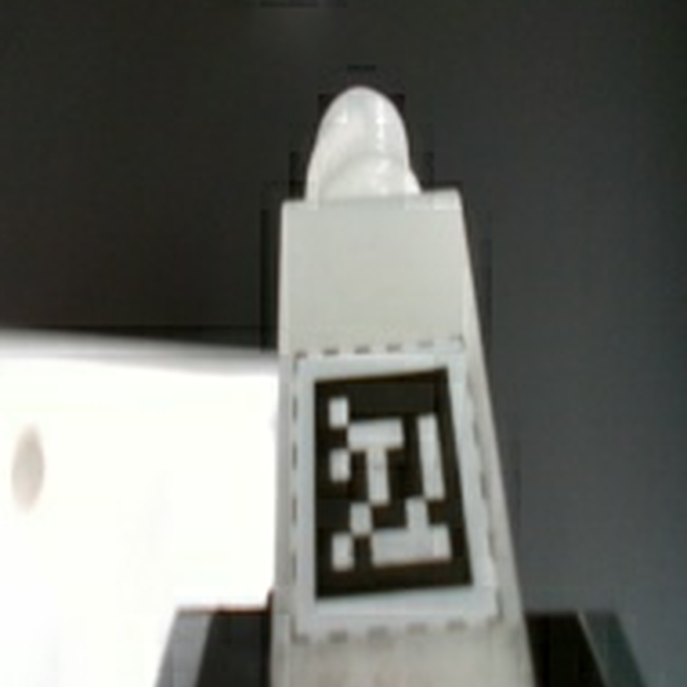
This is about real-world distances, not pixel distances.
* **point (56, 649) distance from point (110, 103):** 12.0cm.
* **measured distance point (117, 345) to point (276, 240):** 6.6cm.
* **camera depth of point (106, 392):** 22.0cm.
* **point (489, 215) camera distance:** 23.2cm.
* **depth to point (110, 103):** 23.2cm.
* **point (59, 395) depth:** 22.0cm.
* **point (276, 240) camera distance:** 22.9cm.
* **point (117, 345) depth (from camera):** 22.4cm.
